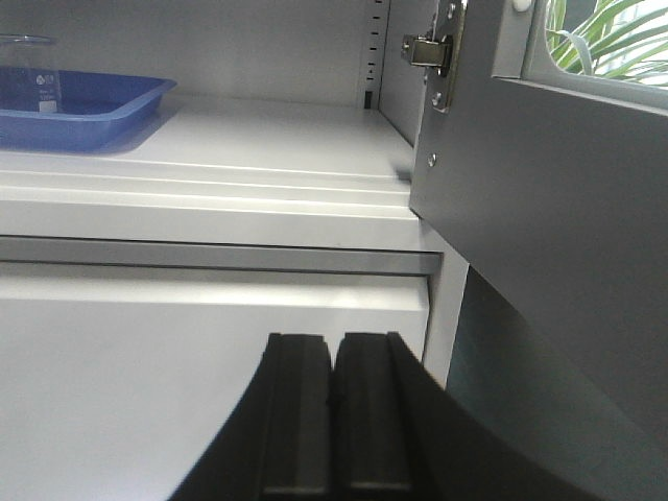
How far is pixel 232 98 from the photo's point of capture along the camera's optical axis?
0.706 metres

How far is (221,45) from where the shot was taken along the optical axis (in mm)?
714

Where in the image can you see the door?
(563, 218)

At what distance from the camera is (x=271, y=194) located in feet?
1.215

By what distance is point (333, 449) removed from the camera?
0.260ft

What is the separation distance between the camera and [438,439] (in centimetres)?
7.5

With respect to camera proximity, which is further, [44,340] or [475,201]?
[44,340]

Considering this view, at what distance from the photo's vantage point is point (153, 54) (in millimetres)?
712

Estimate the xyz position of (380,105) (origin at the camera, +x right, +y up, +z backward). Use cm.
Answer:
(6.8, 18.1, -72.9)

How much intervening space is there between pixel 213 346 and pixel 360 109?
445mm

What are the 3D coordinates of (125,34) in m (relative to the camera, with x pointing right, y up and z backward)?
(-0.277, 0.268, -0.699)

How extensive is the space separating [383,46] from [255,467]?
706 millimetres

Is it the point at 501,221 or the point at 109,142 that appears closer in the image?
the point at 501,221

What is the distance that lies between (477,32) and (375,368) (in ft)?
0.768

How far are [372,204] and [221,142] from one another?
191 millimetres

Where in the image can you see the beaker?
(32, 72)

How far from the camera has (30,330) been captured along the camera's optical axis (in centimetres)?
35.6

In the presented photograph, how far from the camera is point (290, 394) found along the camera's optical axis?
0.294 ft

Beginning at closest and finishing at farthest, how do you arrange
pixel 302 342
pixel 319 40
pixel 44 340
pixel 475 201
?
pixel 302 342 → pixel 475 201 → pixel 44 340 → pixel 319 40
